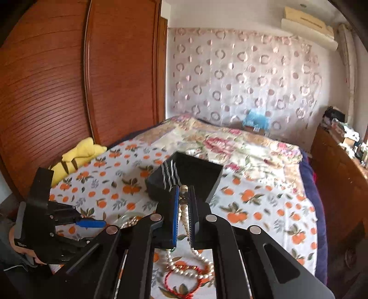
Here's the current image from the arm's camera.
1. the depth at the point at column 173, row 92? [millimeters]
2213 millimeters
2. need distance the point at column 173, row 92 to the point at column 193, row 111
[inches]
18.8 inches
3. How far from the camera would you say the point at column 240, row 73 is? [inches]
63.1 inches
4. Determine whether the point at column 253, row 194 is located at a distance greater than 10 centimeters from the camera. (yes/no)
yes
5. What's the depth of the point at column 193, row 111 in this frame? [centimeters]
222.4 centimeters
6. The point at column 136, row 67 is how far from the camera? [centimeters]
97.5 centimeters
